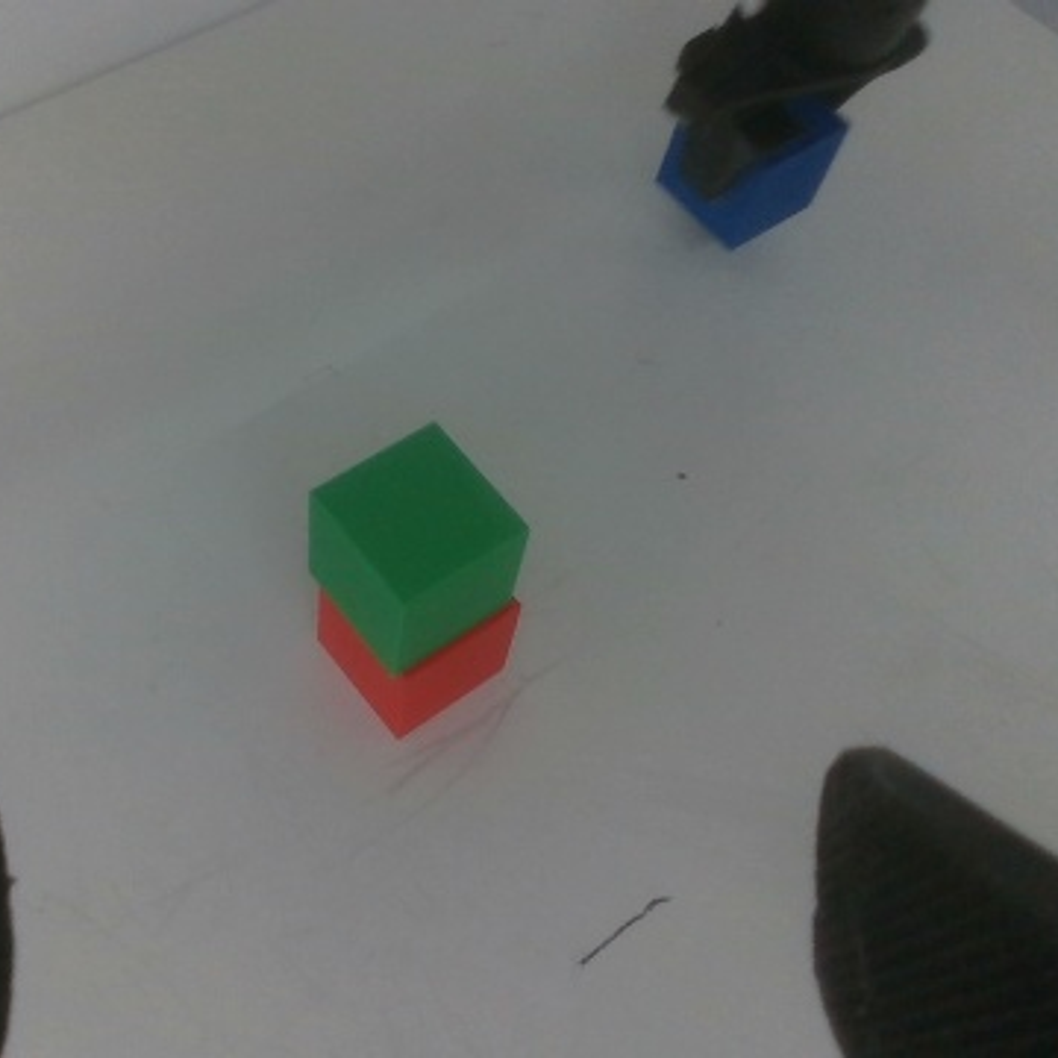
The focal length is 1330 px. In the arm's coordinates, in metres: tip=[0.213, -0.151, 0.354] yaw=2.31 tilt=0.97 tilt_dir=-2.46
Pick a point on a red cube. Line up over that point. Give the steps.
Red cube: at (433, 671)
Where the gripper would land: below the picture
Error right in the picture: about 0.034 m
Error up in the picture: about 0.173 m
Picture right, in the arm's axes = (cos(yaw), sin(yaw)) = (cos(2.31), sin(2.31)) = (-0.674, 0.739)
Picture up, in the arm's axes = (-sin(yaw), cos(yaw)) = (-0.739, -0.674)
Move = error right * picture right + error up * picture up = 0.034 * (-0.674, 0.739) + 0.173 * (-0.739, -0.674) = (-0.151, -0.091) m
Goal = tip + move = (0.213, -0.151) + (-0.151, -0.091) = (0.062, -0.242) m
Distance to move = sqrt((-0.151)^2 + (-0.091)^2) = 0.176 m
Already lined up (within 0.02 m)? 0.176 >= 0.02, so no
